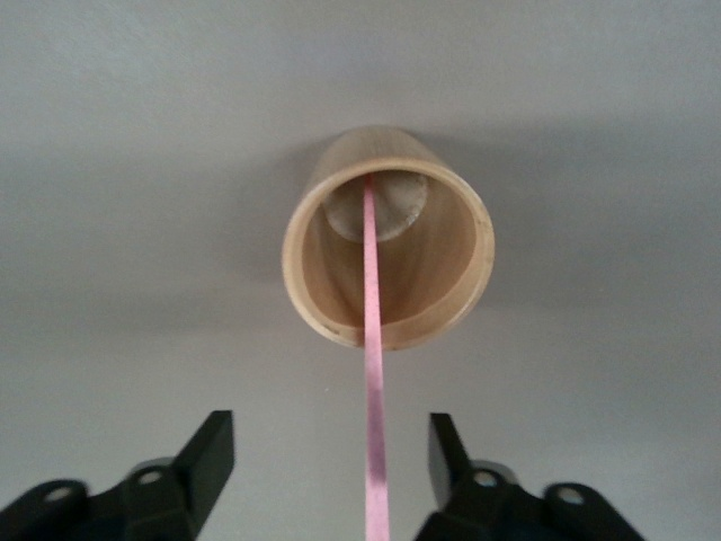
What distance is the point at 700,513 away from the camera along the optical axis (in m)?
0.415

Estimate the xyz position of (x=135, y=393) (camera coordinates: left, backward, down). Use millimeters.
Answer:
(183, -348, 98)

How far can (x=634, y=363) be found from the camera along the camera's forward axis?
13.59 inches

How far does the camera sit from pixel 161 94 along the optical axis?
0.857 feet

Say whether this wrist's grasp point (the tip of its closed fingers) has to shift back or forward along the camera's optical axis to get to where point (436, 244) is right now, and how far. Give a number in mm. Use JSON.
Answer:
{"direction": "forward", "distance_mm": 70}

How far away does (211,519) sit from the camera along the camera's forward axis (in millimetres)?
407

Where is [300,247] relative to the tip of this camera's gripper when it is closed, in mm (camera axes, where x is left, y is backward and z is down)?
(15, -14, -70)

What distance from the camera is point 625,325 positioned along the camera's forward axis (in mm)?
331

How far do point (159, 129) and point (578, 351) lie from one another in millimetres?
339

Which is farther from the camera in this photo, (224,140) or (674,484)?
(674,484)

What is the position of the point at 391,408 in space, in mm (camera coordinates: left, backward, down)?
(-23, -359, 112)

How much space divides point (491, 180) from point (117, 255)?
26.0 cm

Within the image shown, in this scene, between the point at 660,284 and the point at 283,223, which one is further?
the point at 660,284

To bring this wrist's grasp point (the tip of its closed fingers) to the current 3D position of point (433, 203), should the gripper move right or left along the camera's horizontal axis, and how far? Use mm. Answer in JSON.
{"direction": "right", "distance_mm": 53}

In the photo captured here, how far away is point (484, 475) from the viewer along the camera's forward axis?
11.1cm

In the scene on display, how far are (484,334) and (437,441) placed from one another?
210 mm

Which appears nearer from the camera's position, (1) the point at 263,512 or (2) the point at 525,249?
(2) the point at 525,249

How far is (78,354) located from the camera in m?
0.333

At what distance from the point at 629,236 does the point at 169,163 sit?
12.37 inches

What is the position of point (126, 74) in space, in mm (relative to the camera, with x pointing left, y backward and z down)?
(141, -257, -117)

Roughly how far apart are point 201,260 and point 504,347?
234 mm

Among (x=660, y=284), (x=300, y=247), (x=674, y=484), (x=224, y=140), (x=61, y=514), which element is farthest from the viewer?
(x=674, y=484)

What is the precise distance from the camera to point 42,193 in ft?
0.929

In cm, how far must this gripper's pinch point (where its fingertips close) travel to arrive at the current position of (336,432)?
21.8

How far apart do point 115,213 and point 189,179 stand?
58mm

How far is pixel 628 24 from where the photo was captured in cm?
25.1

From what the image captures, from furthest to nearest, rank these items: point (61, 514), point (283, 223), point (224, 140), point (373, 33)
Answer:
point (283, 223)
point (224, 140)
point (373, 33)
point (61, 514)
